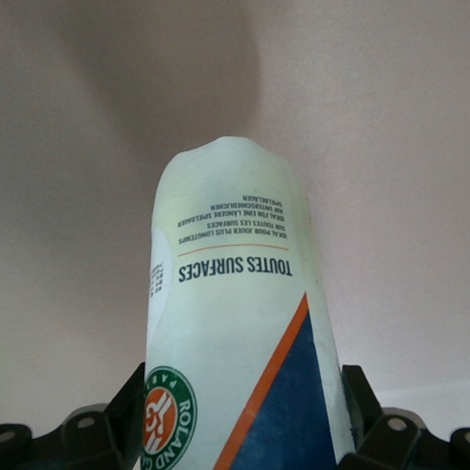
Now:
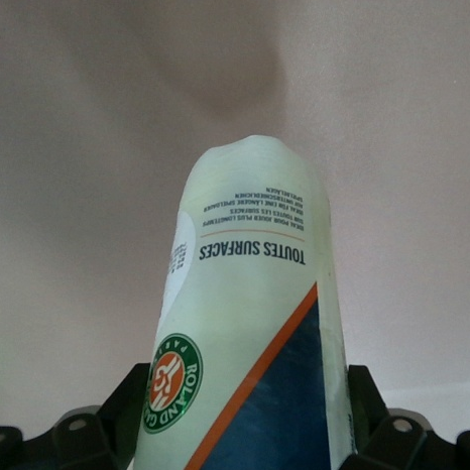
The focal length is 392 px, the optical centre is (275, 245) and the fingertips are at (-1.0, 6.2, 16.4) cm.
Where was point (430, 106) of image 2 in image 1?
[408, 116]
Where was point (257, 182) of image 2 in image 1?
[233, 190]
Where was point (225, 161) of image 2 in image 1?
[196, 169]
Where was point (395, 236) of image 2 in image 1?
[381, 240]
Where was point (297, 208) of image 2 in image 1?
[277, 214]
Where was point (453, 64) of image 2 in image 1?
[428, 76]
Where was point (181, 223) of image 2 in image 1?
[155, 240]
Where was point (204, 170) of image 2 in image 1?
[174, 180]
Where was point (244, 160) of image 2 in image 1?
[216, 167]
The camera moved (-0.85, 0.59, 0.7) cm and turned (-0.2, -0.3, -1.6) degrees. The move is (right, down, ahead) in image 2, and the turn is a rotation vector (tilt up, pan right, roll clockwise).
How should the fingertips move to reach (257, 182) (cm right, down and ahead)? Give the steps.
Match in image 1: (233, 190)
Lens distortion: small
Corrected for the turn = (233, 190) rotated by (0.2, 0.3, 1.6) degrees = (237, 188)
Parallax in x = 237 − 257 = -20 px
Pixels from centre = 237 − 275 = -38 px
Depth = (focal length × move right − pixels from centre × move ahead) ÷ parallax = (392 × (-0.85) − (-38) × 0.7) ÷ (-20) = (-333.2 − (-26.6)) ÷ (-20) = -306.6 ÷ (-20) = 15.3 cm
Right of the camera = (x − centre x) × depth ÷ focal length = (257 − 275) × 15.3 ÷ 392 = -0.7 cm
Down from the camera = (y − centre y) × depth ÷ focal length = (182 − 245) × 15.3 ÷ 392 = -2.5 cm
Offset = (right, down, depth) − fingertips = (-0.7, -2.5, 15.3) − (-1.0, 6.2, 16.4) = (0.3, -8.7, -1.1) cm
Between the fingers? no
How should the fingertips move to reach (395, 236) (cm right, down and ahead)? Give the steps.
Match in image 1: (381, 240)
Lens distortion: small
Corrected for the turn = (381, 240) rotated by (0.2, 0.3, 1.6) degrees = (383, 242)
Parallax in x = 383 − 395 = -12 px
Pixels from centre = 383 − 275 = 108 px
Depth = (focal length × move right − pixels from centre × move ahead) ÷ parallax = (392 × (-0.85) − 108 × 0.7) ÷ (-12) = (-333.2 − 75.6) ÷ (-12) = -408.8 ÷ (-12) = 34.1 cm
Right of the camera = (x − centre x) × depth ÷ focal length = (395 − 275) × 34.1 ÷ 392 = 10.4 cm
Down from the camera = (y − centre y) × depth ÷ focal length = (236 − 245) × 34.1 ÷ 392 = -0.8 cm
Offset = (right, down, depth) − fingertips = (10.4, -0.8, 34.1) − (-1.0, 6.2, 16.4) = (11.4, -7.0, 17.7) cm
Between the fingers? no
